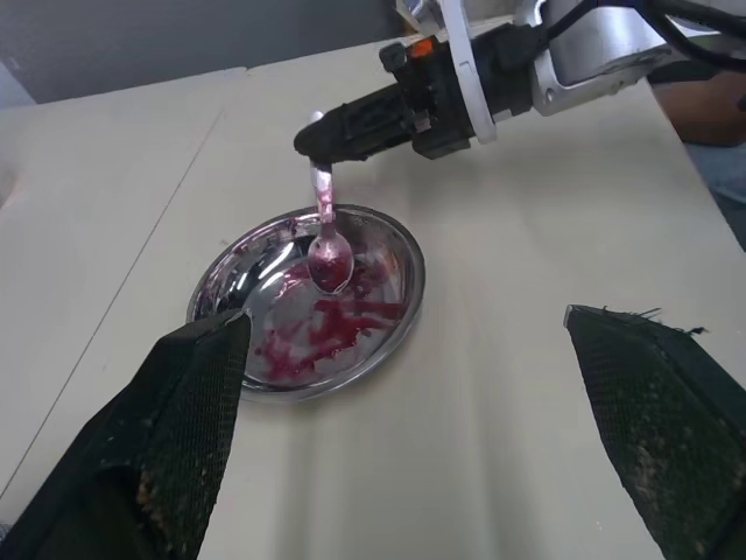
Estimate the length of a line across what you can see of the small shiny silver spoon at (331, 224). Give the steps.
Actual size ≈ 7.1 cm
Opposite edges: (331, 181), (331, 293)
Apparent size = 293 - 181 = 112 px
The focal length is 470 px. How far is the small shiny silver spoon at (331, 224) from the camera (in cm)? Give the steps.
Distance = focal length * actual size / apparent size = 470 * 7.1 / 112 = 29.8 cm
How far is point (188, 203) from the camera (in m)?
0.396
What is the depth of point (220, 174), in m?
0.414
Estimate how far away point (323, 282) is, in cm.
28.1
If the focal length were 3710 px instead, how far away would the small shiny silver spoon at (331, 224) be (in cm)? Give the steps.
Distance = focal length * actual size / apparent size = 3710 * 7.1 / 112 = 235.2 cm
